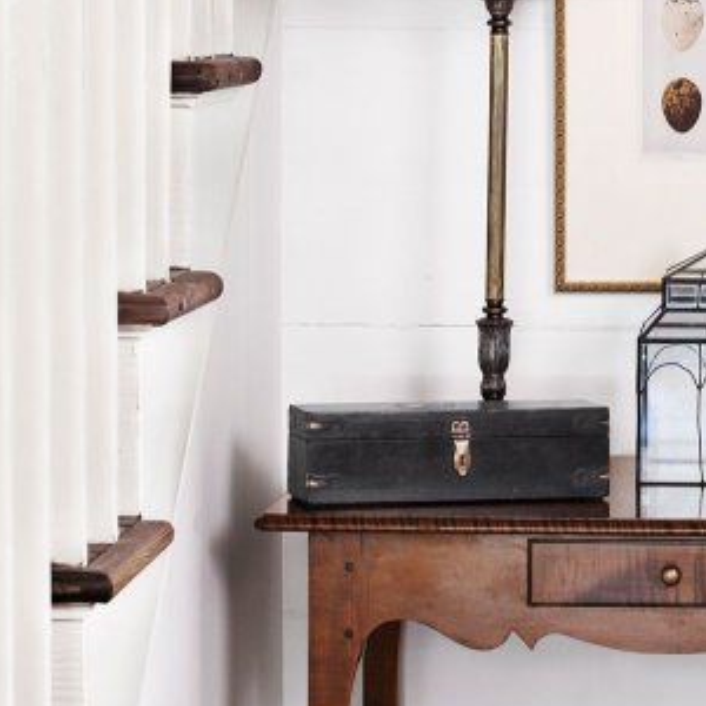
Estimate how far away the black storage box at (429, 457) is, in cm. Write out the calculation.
Edge pixels: (286, 459), (610, 453)
Real size ≈ 35.7 cm
Size in pixels = √((610 - 286)² + (459 - 453)²) = 324 px
Focal length ≈ 2210 px
Depth = focal length × real size / size in pixels = 2210 × 35.7 / 324 = 243.5 cm
